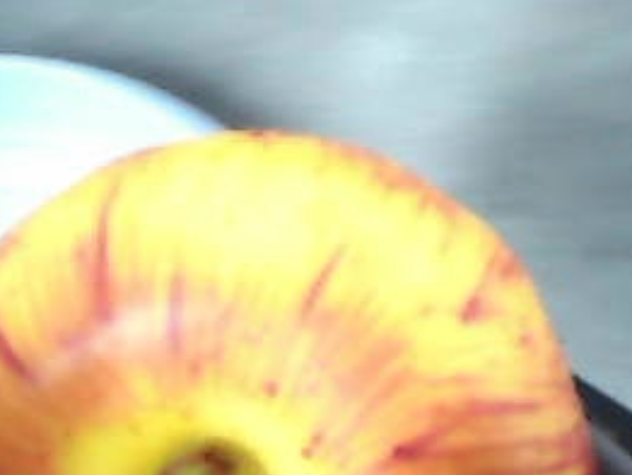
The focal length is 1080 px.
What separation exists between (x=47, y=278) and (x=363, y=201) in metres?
0.029

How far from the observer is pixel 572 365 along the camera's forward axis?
0.258m

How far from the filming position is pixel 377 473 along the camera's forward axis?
0.301 feet

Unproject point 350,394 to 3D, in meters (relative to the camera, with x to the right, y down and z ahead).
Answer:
(0.003, 0.013, 0.093)

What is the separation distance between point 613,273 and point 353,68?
0.260 ft

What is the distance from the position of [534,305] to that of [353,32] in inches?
7.06

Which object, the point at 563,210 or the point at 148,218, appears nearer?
the point at 148,218

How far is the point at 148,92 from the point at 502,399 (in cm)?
18.6

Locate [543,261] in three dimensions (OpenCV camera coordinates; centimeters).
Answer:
(5.3, 0.6, 26.1)

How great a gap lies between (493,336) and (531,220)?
170 millimetres

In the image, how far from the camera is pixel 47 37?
284 millimetres

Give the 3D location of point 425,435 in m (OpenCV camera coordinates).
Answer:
(0.009, 0.016, 0.093)

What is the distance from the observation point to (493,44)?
10.54 inches

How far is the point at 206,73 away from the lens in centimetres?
27.7

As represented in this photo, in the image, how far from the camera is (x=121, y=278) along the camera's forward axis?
9.4cm

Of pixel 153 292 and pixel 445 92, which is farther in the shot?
pixel 445 92

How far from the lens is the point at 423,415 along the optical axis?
0.093 metres

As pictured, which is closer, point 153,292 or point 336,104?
point 153,292

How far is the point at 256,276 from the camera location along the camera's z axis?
94 mm

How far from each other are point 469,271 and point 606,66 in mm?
180

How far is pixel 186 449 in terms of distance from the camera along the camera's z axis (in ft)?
0.304
